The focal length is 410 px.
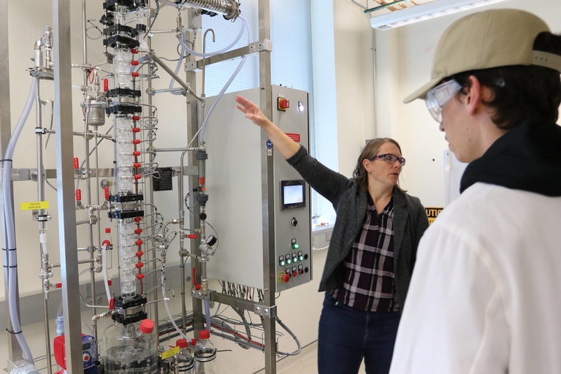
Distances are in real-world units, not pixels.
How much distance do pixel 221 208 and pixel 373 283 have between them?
3.20 ft

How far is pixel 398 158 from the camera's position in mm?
1976

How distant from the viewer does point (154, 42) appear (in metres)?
2.51

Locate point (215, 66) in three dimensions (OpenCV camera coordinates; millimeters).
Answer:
(-517, -960, 3281)

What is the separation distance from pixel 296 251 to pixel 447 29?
1.72 metres

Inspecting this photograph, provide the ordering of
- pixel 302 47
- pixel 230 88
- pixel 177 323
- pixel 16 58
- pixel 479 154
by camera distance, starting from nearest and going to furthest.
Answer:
pixel 479 154 → pixel 16 58 → pixel 177 323 → pixel 230 88 → pixel 302 47

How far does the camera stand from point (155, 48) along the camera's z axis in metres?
2.52

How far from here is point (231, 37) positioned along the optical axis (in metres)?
3.40

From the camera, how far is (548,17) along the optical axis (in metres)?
3.91

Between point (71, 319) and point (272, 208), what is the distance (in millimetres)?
1050

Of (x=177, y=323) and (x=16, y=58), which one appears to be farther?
(x=177, y=323)

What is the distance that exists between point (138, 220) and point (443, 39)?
4.74 feet

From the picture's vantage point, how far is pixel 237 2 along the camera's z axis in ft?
6.90

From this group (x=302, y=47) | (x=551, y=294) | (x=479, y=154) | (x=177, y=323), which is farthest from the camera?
(x=302, y=47)

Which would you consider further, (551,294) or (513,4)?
(513,4)

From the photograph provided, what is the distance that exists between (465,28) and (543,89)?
17cm

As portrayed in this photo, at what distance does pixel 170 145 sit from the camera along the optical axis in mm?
2619

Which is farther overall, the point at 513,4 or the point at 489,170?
the point at 513,4

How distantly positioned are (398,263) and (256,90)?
1127mm

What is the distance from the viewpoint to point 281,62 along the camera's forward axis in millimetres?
3990

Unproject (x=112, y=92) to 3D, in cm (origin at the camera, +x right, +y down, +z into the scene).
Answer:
(-70, -39, 171)

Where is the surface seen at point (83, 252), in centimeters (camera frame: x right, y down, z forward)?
(-103, 34, 216)

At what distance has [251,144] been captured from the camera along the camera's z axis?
220 centimetres
